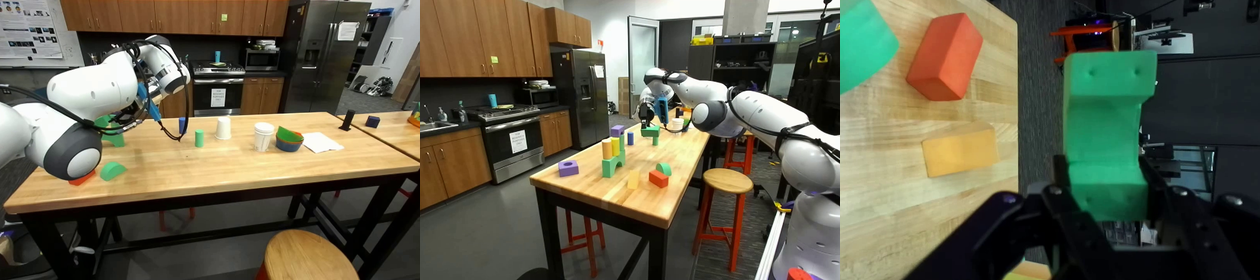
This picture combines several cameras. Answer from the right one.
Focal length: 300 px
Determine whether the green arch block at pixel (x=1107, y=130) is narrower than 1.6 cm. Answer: no
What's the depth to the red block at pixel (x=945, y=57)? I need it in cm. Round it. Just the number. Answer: 26
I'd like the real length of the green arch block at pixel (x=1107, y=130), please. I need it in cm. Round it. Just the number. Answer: 8
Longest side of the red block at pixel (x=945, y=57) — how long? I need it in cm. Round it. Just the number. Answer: 8
